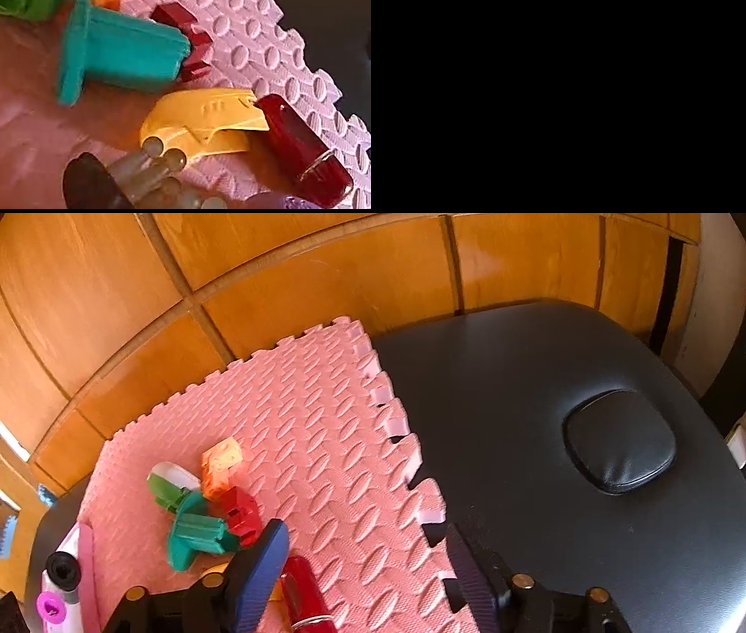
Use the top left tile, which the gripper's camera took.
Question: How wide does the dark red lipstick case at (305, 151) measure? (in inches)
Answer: Roughly 1.1 inches.

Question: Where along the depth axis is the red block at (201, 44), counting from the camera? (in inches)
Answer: Roughly 8.5 inches.

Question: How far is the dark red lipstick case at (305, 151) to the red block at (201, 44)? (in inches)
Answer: Roughly 3.1 inches.

